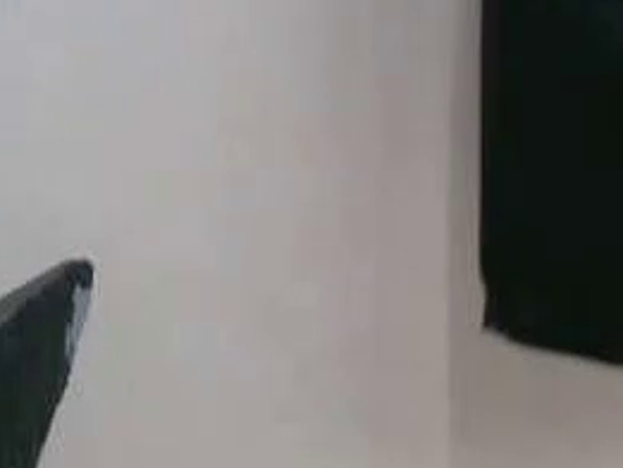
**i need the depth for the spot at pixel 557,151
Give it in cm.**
36.9 centimeters

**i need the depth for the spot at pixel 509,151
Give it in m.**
0.379 meters

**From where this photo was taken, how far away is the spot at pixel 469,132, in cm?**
49.3 centimeters

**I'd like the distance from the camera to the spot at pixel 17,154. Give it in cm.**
50.1 centimeters

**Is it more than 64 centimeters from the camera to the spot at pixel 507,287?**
no

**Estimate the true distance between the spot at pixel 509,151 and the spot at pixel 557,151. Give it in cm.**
2.3 centimeters

